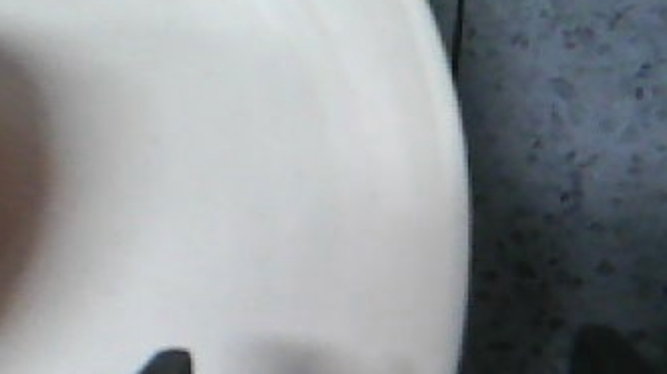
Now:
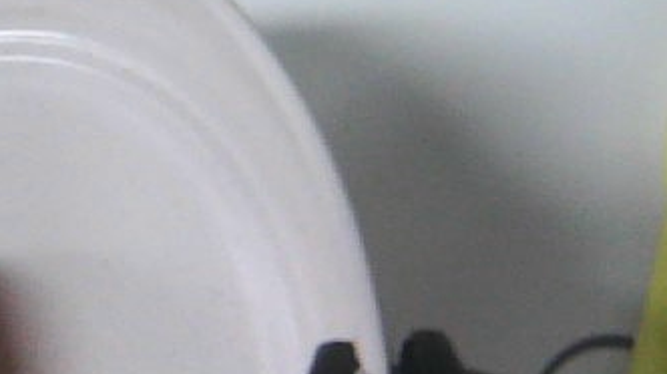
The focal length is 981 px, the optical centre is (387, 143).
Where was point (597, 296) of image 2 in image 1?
out of view
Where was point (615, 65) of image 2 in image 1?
out of view
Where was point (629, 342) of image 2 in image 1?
out of view
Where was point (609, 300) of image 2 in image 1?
out of view
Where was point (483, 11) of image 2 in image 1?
out of view
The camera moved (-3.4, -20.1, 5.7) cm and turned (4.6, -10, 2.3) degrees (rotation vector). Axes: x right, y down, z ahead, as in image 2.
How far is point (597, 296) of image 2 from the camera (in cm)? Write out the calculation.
In image 1: out of view, so can't triangulate
Estimated depth ≈ 19.6 cm
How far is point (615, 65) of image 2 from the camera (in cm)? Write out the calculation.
In image 1: out of view, so can't triangulate
Estimated depth ≈ 22.0 cm
